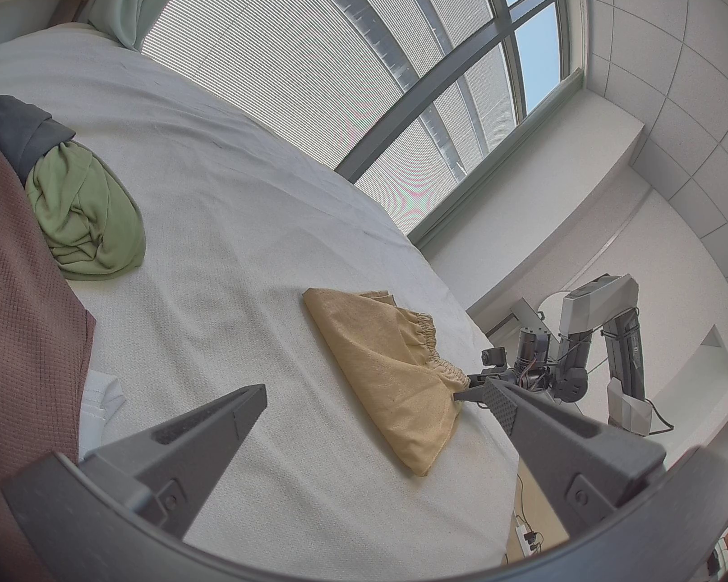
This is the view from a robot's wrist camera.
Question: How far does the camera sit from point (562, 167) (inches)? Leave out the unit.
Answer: 58.6

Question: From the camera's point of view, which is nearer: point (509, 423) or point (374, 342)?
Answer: point (509, 423)

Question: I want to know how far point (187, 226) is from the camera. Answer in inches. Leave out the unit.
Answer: 8.6

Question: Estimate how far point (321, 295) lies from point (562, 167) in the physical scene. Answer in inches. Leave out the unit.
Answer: 95.4

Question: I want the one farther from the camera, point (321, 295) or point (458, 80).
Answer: point (458, 80)

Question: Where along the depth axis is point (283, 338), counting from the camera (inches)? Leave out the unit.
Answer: 9.1

